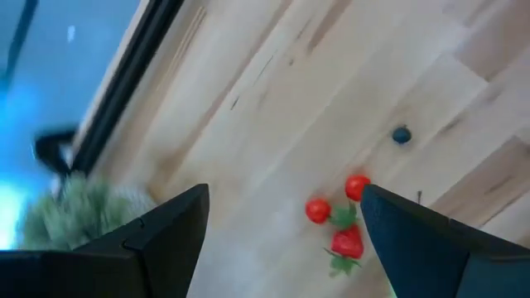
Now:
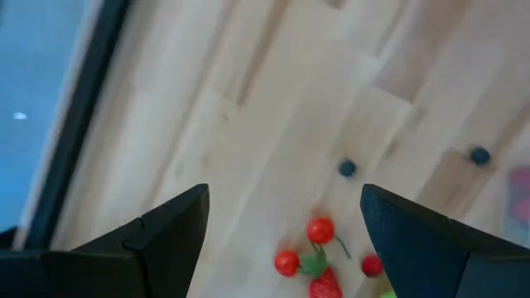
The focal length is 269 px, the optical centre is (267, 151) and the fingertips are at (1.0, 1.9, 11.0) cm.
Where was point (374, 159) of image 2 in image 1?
[433, 130]
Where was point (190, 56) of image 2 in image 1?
out of view
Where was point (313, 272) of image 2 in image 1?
[341, 224]
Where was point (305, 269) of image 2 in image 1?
[334, 219]
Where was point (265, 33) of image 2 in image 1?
out of view
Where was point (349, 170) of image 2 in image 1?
[402, 137]
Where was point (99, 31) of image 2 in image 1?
out of view
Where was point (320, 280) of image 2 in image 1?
[345, 232]
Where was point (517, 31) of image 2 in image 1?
out of view
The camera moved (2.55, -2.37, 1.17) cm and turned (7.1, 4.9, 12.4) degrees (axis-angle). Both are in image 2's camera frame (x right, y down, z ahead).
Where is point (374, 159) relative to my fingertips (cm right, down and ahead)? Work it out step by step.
Same point in image 1: (433, 130)
Lens distortion: small
Corrected for the turn = (433, 130) rotated by (-7.1, -4.9, -12.4) degrees = (397, 133)
Parallax in y = 133 - 159 = -26 px
Pixels from centre = 133 - 151 = -18 px
Depth = (focal length * move down - pixels from centre * move ahead) / parallax = (269 * (-2.37) - (-18) * 1.17) / (-26) = (-637.53 - (-21.06)) / (-26) = -616.47 / (-26) = 23.7 cm
Right of the camera = (x - centre x) * depth / focal length = (374 - 267) * 23.7 / 269 = 9.4 cm
Down from the camera = (y - centre y) * depth / focal length = (159 - 151) * 23.7 / 269 = 0.7 cm
Offset = (right, down, depth) - fingertips = (9.4, 0.7, 23.7) - (1.0, 1.9, 11.0) = (8.4, -1.2, 12.7) cm
Between the fingers? no
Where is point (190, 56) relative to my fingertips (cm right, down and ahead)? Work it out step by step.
Same point in image 1: out of view, so can't triangulate
Depth by eye ≈ 25.5 cm
Right of the camera = (x - centre x) * depth / focal length = (190 - 267) * 25.5 / 269 = -7.3 cm
Down from the camera = (y - centre y) * depth / focal length = (56 - 151) * 25.5 / 269 = -9.0 cm
Offset = (right, down, depth) - fingertips = (-7.3, -9.0, 25.5) - (1.0, 1.9, 11.0) = (-8.3, -10.9, 14.5) cm
Between the fingers? no
